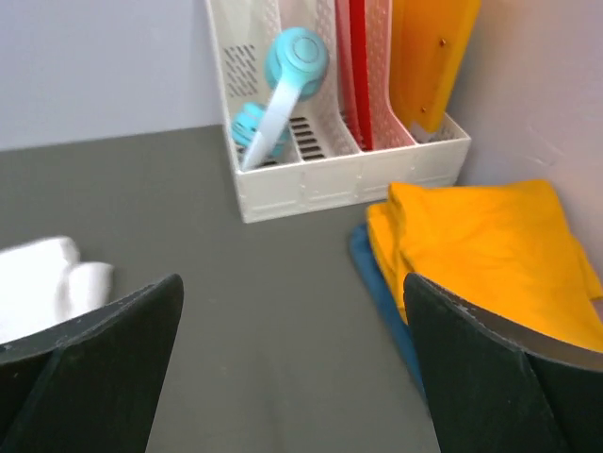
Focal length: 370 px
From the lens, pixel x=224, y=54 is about 59.6 centimeters away.
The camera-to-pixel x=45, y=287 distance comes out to 39.8 centimeters.
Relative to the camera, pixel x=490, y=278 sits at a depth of 35.9 centimeters.
